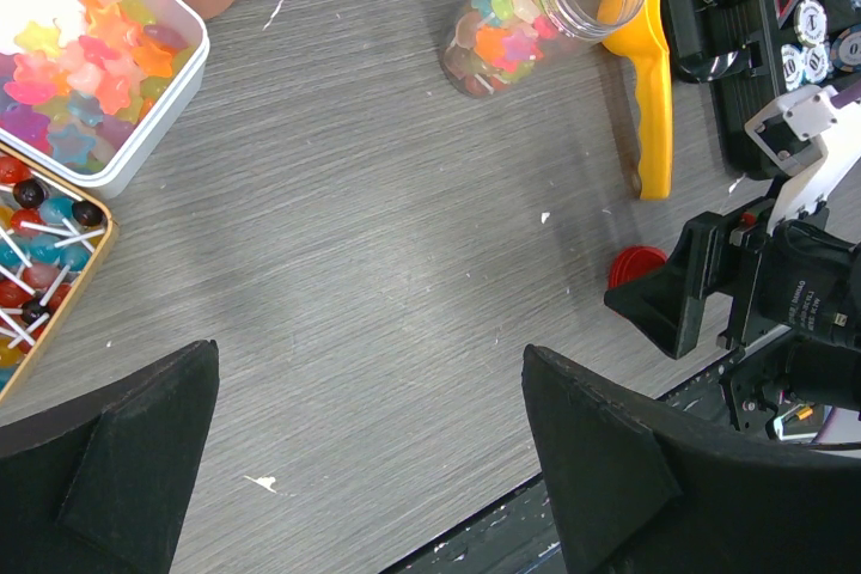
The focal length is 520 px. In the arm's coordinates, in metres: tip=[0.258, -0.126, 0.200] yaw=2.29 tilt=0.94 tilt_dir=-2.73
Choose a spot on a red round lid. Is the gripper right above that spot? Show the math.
Red round lid: pixel (643, 254)
Spot straight below the gripper: (258, 321)
Gap right in the image ~ 0.317 m
Gap up in the image ~ 0.049 m
Image right, in the arm's axes = (cos(yaw), sin(yaw)) = (cos(2.29), sin(2.29)) = (-0.659, 0.752)
Image up, in the arm's axes = (-sin(yaw), cos(yaw)) = (-0.752, -0.659)
Move = gap right * image right + gap up * image up = 0.317 * (-0.659, 0.752) + 0.049 * (-0.752, -0.659) = (-0.246, 0.206) m
Goal = tip + move = (0.258, -0.126) + (-0.246, 0.206) = (0.012, 0.080) m
Distance to move = sqrt((-0.246)**2 + 0.206**2) = 0.321 m
Lined up (within 0.02 m)? 0.321 >= 0.02, so no
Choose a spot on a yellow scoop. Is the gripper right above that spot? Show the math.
Yellow scoop: pixel (636, 42)
Spot straight below the gripper: (258, 321)
Gap right in the image ~ 0.272 m
Gap up in the image ~ 0.204 m
Image right, in the arm's axes = (cos(yaw), sin(yaw)) = (cos(2.29), sin(2.29)) = (-0.659, 0.752)
Image up, in the arm's axes = (-sin(yaw), cos(yaw)) = (-0.752, -0.659)
Move = gap right * image right + gap up * image up = 0.272 * (-0.659, 0.752) + 0.204 * (-0.752, -0.659) = (-0.333, 0.070) m
Goal = tip + move = (0.258, -0.126) + (-0.333, 0.070) = (-0.075, -0.056) m
Distance to move = sqrt((-0.333)**2 + 0.070**2) = 0.340 m
Lined up (within 0.02 m)? 0.340 >= 0.02, so no
